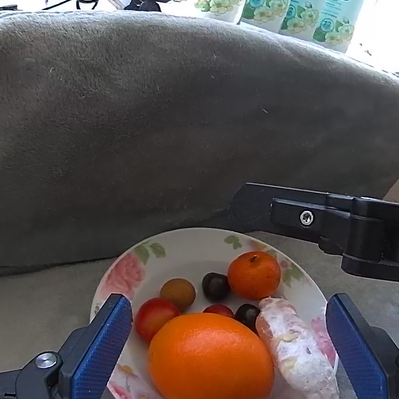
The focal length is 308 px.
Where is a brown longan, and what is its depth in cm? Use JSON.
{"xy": [177, 292], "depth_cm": 21.7}
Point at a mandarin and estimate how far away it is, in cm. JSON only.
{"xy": [253, 275], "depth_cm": 22.0}
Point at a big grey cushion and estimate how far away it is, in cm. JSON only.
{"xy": [85, 124], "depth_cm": 15.9}
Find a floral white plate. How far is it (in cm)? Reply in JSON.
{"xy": [185, 247], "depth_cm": 25.2}
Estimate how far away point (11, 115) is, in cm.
13.0
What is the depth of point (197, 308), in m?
0.232
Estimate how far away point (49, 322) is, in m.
0.192
